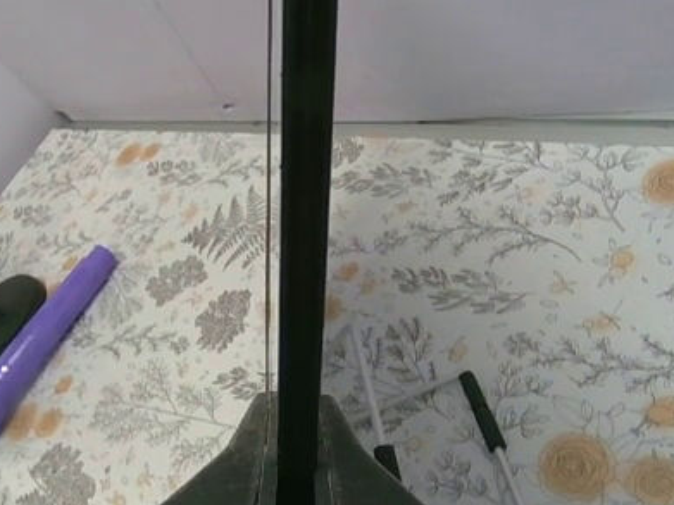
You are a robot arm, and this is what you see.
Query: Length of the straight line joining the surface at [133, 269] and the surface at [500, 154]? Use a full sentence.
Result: From the surface at [133, 269] to the surface at [500, 154] it is 368 mm.
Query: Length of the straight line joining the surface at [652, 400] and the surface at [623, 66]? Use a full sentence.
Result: From the surface at [652, 400] to the surface at [623, 66] it is 239 mm.
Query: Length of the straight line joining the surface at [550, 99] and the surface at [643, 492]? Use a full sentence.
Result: From the surface at [550, 99] to the surface at [643, 492] it is 310 mm.
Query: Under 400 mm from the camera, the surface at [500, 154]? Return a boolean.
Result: false
